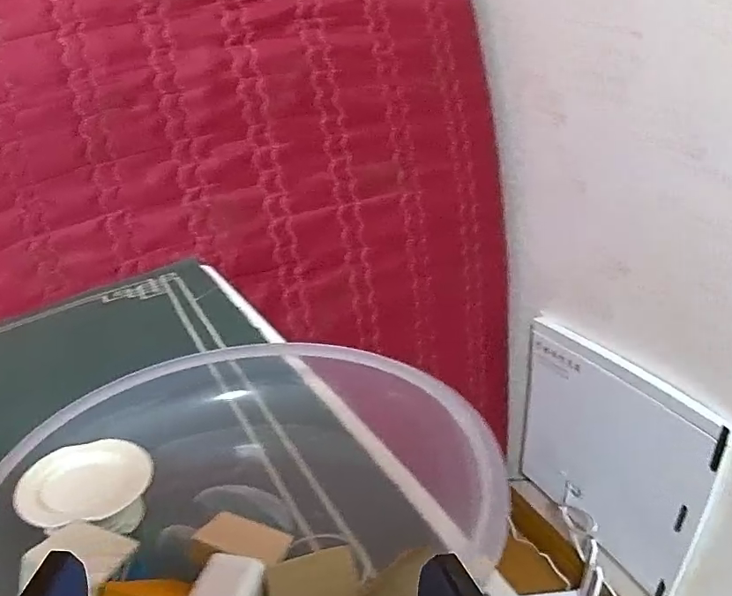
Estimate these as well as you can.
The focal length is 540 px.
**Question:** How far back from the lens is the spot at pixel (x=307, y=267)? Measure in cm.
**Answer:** ~73.7 cm

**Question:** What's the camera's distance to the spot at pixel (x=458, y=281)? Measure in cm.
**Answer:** ~86.8 cm

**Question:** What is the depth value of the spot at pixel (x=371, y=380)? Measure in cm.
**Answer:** ~27.4 cm

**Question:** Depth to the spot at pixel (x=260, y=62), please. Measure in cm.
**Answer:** ~65.0 cm

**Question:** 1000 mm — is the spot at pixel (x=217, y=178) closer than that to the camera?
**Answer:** yes

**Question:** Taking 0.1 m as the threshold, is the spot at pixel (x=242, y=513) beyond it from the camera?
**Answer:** yes

